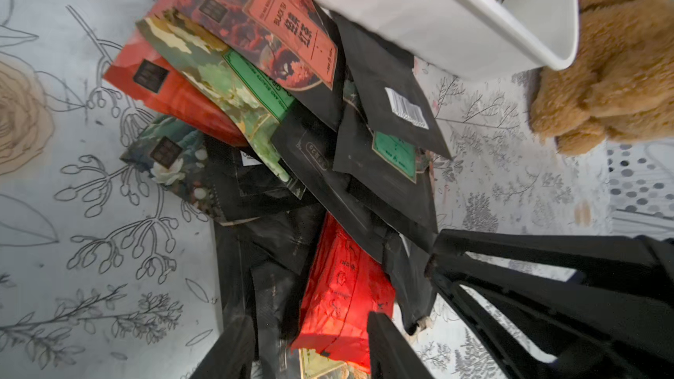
Q: With pixel x increasing to the right, is the image centre's x minus the tan plush toy's x-coordinate positive or negative?
A: Negative
Q: To hold on to the tan plush toy for as long as possible while panning, which way should the camera go, left or right?
A: Right
